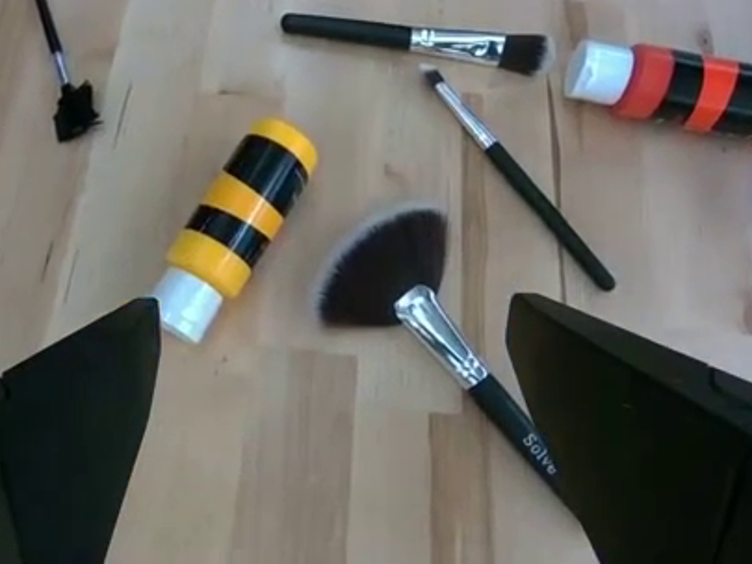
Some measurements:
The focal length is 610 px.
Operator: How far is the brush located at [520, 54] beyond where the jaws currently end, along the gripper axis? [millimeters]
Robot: roughly 213 mm
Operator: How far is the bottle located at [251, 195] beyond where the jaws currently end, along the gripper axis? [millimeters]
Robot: roughly 140 mm
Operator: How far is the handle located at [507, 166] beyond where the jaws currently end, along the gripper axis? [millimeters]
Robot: roughly 178 mm
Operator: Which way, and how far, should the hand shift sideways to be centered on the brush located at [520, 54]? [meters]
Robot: right by 0.101 m
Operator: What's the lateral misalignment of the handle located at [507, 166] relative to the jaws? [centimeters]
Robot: right by 8.9 cm
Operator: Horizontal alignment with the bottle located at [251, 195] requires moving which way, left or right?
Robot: left
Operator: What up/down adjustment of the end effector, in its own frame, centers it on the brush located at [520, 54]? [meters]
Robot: up by 0.030 m
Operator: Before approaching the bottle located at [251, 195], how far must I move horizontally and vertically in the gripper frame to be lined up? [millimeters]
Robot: left by 28 mm, then down by 20 mm
